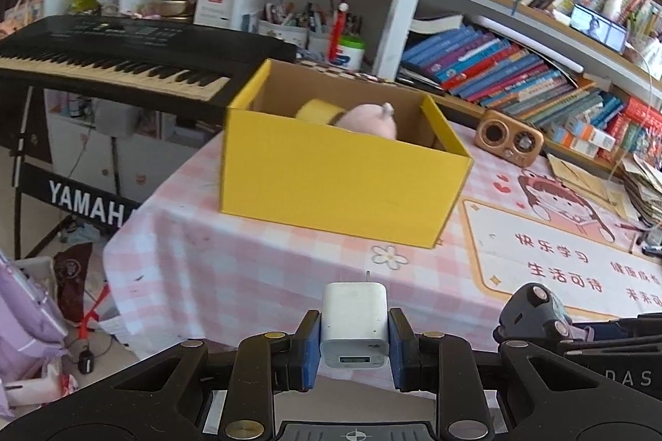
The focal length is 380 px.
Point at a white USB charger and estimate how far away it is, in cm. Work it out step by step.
Location: (355, 323)
Edges: (355, 282), (355, 369)
Size in the image = 369 − 282 = 87 px
Real size ≈ 3.4 cm
Distance from the camera = focal length × real size ÷ size in the image = 380 × 3.4 ÷ 87 = 14.9 cm
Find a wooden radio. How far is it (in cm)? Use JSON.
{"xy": [510, 137], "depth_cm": 72.5}
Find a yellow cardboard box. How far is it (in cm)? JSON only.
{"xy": [342, 180], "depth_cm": 36.9}
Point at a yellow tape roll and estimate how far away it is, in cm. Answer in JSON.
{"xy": [316, 111], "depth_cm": 47.2}
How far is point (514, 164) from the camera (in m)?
0.751
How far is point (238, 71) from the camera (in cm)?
69.3
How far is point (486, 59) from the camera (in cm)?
85.8
